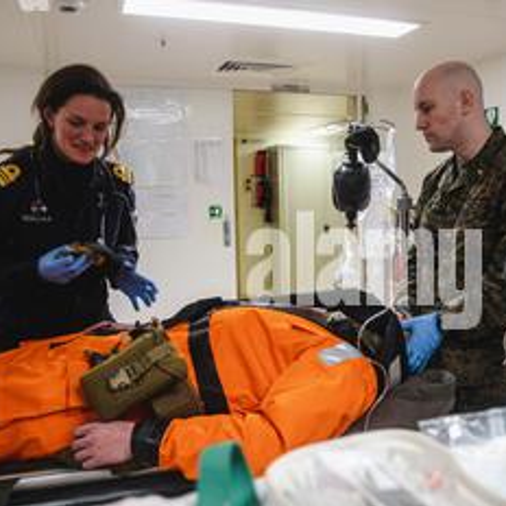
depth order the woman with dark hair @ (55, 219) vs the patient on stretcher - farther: woman with dark hair
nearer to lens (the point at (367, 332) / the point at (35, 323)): point at (367, 332)
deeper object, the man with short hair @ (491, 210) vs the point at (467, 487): man with short hair @ (491, 210)
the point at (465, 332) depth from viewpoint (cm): 235
